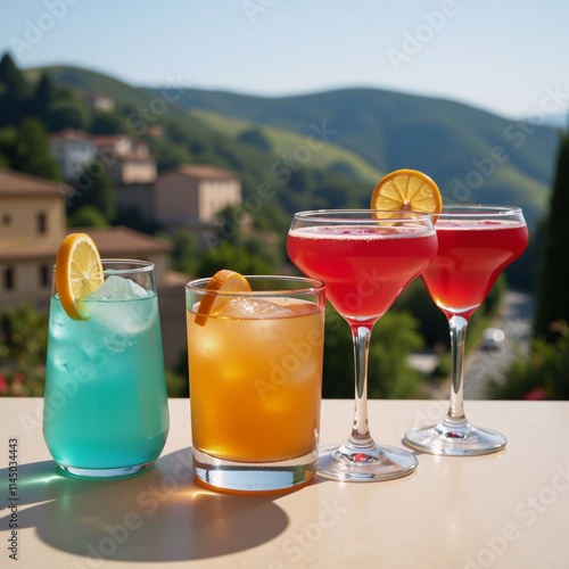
In reality, the turquoise liquid near 105,385 is 7.3 cm wide.
Along the camera's viewing axis, the tall glass near 362,301 is 82.0 cm out.
The true width of the orange cocktail is 7.8 cm.
The object referred to as the tall glass near 362,301 is roughly 17.3 cm long.
